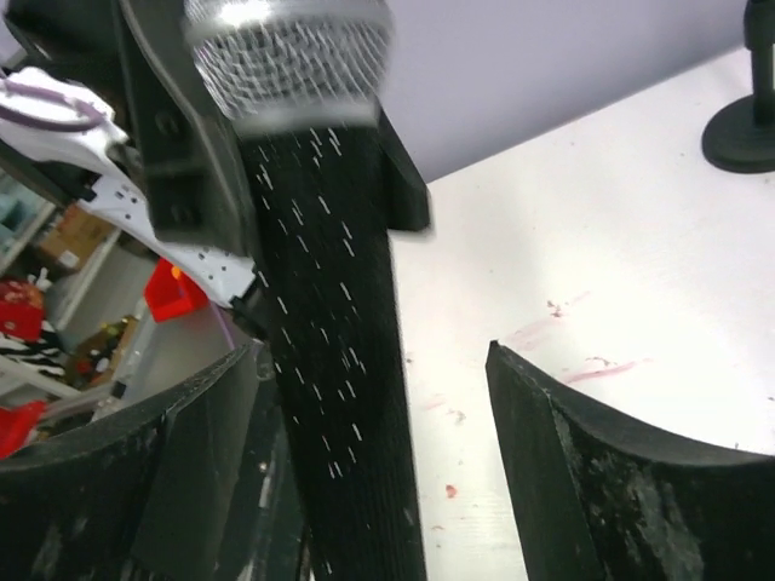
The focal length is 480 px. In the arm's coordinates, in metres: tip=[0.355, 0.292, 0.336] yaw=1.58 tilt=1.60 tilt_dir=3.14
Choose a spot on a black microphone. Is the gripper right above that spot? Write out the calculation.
Black microphone: pixel (292, 69)
Where the gripper would land: (371, 355)
Error right in the picture: about 0.023 m (measured parallel to the ground, though from here the point appears left of the landing spot)
Error up in the picture: about 0.031 m
Picture right, in the arm's axes = (cos(yaw), sin(yaw)) = (cos(1.58), sin(1.58)) = (-0.009, 1.000)
Picture up, in the arm's axes = (-sin(yaw), cos(yaw)) = (-1.000, -0.009)
Move = error right * picture right + error up * picture up = 0.023 * (-0.009, 1.000) + 0.031 * (-1.000, -0.009) = (-0.031, 0.023) m
New position = tip + move = (0.355, 0.292) + (-0.031, 0.023) = (0.324, 0.315) m
Distance to move = sqrt((-0.031)^2 + 0.023^2) = 0.039 m
Lined up (within 0.02 m)? 0.039 >= 0.02, so no
